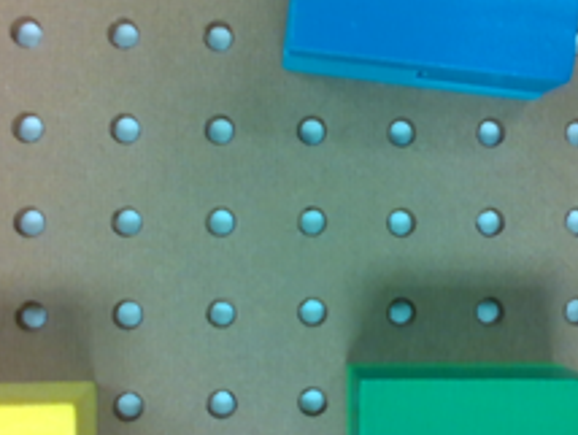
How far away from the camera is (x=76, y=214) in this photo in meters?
0.23

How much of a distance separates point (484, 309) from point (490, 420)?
4.2 cm

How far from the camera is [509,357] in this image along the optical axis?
23.3 cm

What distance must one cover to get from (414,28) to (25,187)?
111mm

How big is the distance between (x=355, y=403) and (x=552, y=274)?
0.234 ft

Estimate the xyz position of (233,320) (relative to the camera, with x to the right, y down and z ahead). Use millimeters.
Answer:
(-15, 29, 230)

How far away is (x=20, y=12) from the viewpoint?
0.23 m

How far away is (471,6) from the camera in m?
0.20

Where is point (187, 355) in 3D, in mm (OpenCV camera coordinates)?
(-28, 38, 229)

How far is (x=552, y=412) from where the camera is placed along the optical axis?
0.20 m

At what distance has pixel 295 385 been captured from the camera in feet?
0.76

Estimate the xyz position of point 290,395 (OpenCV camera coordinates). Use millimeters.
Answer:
(0, 50, 230)

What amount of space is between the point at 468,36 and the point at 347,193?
54mm

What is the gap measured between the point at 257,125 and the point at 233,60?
0.74 inches

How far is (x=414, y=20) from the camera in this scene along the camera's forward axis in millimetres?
203

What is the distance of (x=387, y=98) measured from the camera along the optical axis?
23.2 centimetres

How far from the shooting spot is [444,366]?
231 millimetres
